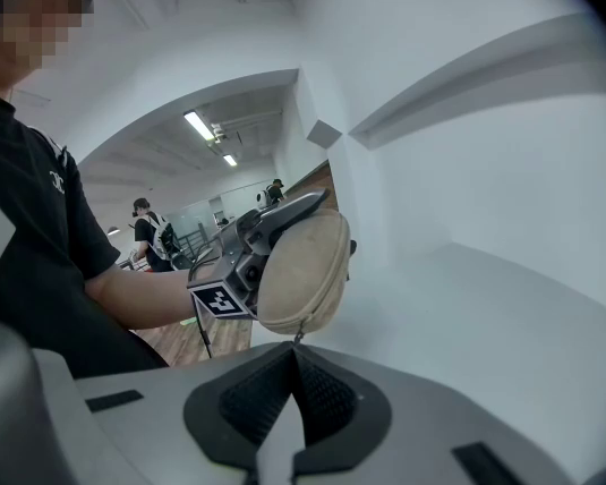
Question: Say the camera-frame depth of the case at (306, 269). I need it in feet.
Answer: 0.4

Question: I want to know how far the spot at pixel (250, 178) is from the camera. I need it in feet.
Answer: 18.9

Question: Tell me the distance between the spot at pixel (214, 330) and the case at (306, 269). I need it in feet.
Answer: 7.0

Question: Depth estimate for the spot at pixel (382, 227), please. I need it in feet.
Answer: 4.7

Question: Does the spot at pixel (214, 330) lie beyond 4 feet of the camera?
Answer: Yep.

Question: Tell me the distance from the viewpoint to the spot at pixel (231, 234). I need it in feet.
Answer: 0.6

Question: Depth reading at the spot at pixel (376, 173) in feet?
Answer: 4.2

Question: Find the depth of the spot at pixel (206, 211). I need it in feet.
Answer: 17.8

